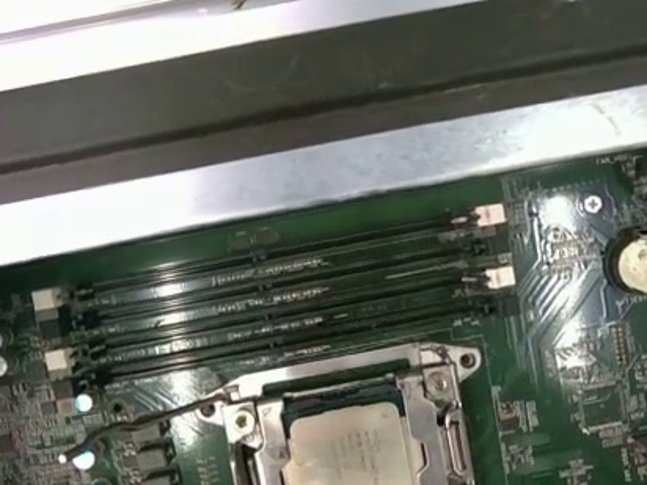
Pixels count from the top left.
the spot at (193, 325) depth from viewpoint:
221 millimetres
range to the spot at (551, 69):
71 millimetres
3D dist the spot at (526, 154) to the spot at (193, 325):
170 millimetres
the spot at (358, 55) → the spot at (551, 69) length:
22 millimetres
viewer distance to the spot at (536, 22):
70 millimetres
